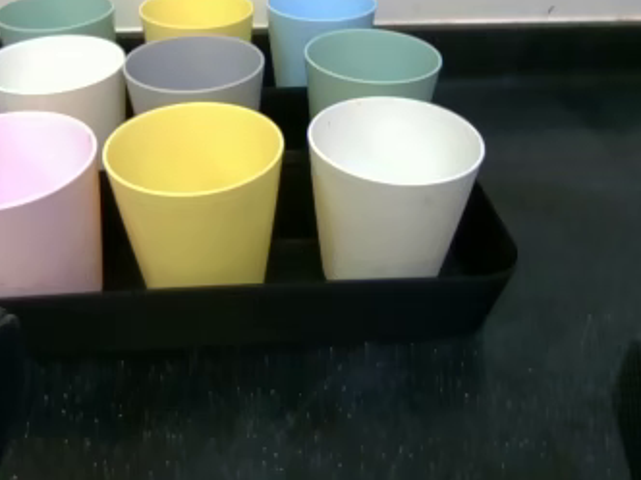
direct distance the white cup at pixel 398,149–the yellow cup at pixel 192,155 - 9.8 centimeters
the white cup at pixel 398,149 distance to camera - 29.9 centimeters
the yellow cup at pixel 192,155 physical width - 6.3 centimeters
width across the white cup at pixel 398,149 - 6.4 centimeters
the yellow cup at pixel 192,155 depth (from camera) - 29.6 centimeters
